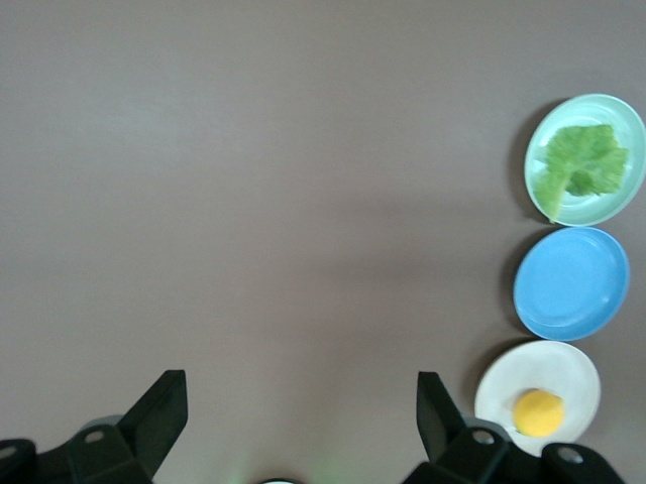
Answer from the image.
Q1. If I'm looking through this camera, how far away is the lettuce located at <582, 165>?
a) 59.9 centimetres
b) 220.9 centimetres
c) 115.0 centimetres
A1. a)

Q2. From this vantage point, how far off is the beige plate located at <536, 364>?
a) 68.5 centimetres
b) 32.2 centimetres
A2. a)

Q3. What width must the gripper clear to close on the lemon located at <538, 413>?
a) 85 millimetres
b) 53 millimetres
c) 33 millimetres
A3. a)

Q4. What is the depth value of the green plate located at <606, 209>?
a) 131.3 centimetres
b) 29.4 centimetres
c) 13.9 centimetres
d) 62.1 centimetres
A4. d)

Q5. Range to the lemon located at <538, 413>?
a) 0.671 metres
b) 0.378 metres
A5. a)

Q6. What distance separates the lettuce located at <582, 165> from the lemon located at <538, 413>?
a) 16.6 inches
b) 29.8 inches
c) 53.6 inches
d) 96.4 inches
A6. a)

